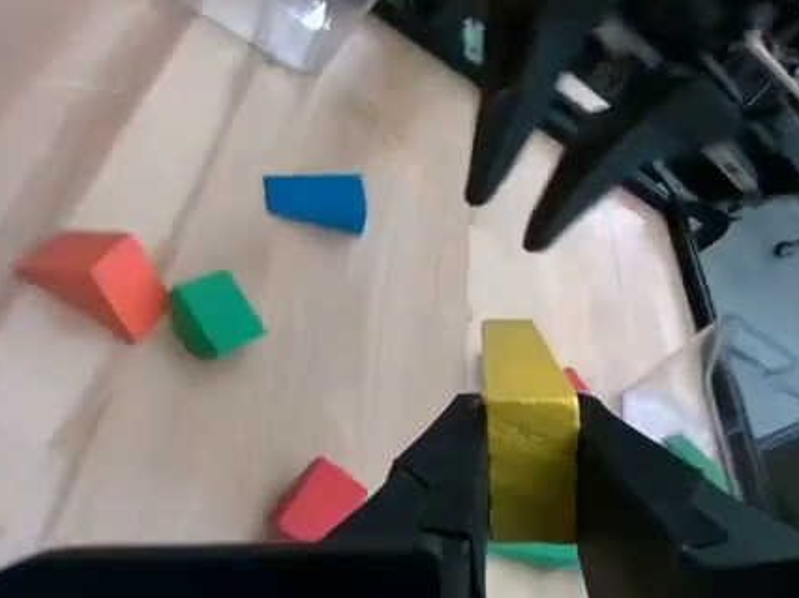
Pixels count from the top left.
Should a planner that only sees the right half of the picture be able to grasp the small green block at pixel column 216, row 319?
no
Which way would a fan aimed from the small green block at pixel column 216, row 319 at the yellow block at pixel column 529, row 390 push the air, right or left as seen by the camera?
right
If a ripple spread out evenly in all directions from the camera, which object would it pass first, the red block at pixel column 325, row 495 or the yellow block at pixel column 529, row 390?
the yellow block
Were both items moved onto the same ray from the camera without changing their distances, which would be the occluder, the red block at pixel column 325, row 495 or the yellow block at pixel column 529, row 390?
the yellow block
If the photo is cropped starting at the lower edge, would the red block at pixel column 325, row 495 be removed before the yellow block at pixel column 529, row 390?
yes
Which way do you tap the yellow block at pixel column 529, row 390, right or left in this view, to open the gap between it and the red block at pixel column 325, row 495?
right
